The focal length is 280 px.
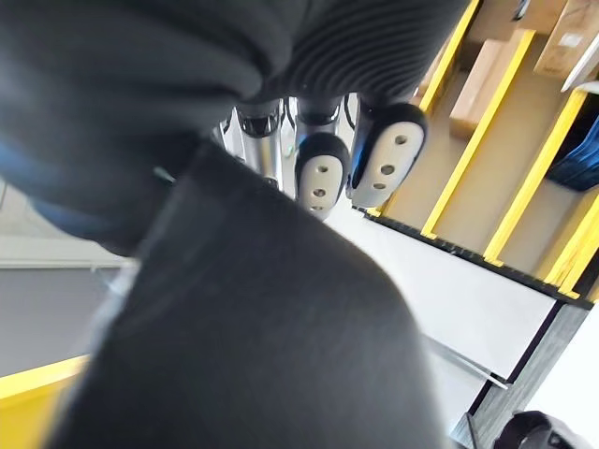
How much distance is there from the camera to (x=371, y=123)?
8.2 centimetres

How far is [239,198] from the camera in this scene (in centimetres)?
6.3

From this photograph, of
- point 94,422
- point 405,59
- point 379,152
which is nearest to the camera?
point 94,422

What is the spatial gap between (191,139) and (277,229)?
0.087 ft

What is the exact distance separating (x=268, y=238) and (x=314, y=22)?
0.042 meters

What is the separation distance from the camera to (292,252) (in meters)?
0.061

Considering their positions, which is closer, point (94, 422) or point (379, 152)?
point (94, 422)

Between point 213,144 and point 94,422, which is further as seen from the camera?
point 213,144

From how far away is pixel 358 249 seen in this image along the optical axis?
0.225 feet

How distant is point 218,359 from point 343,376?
2.2cm

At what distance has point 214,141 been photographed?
0.211 ft

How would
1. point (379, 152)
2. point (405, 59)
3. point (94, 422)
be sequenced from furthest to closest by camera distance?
point (379, 152), point (405, 59), point (94, 422)

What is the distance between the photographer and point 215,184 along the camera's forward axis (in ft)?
0.205

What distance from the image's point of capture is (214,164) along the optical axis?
0.064 m

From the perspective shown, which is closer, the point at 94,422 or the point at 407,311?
the point at 94,422

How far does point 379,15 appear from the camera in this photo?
5.2cm

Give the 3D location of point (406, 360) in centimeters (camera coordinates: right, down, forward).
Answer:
(2.3, 2.4, 5.5)

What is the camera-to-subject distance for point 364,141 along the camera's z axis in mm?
89

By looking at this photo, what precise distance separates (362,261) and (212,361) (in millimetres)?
38

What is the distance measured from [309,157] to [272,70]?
0.038 metres

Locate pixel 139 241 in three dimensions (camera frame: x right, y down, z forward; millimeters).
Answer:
(-34, 1, 63)

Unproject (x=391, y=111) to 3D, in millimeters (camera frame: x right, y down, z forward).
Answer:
(28, -34, 77)
